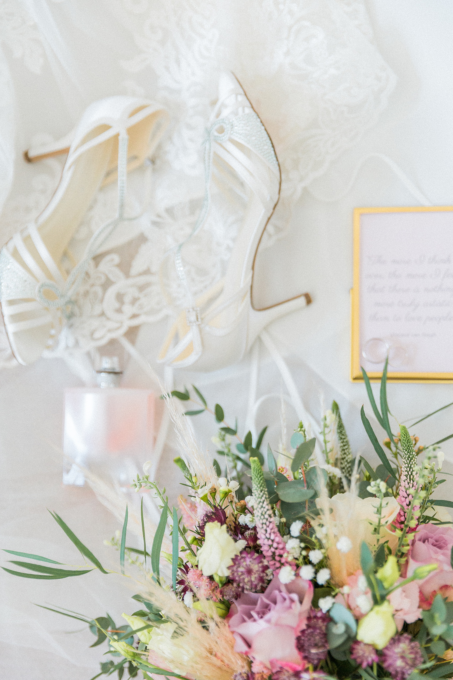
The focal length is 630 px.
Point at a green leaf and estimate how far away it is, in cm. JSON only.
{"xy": [49, 570], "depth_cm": 41.2}
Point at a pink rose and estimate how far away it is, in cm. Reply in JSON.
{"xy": [271, 621], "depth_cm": 34.6}
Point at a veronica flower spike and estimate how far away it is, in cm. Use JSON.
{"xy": [267, 521], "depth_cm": 37.0}
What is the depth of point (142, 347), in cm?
61.7
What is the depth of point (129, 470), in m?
0.579
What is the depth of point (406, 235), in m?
0.596
